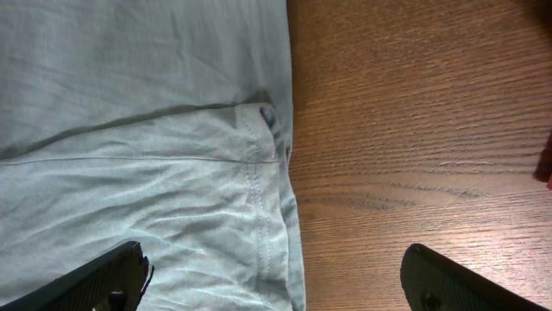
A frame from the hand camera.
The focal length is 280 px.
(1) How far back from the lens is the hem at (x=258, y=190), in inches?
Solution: 7.1
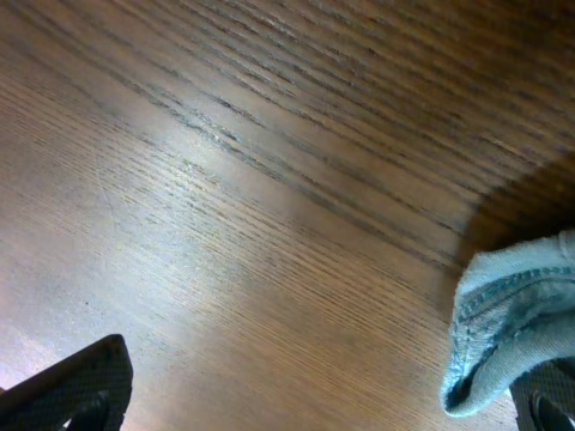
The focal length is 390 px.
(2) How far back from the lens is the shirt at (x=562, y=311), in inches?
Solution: 3.0
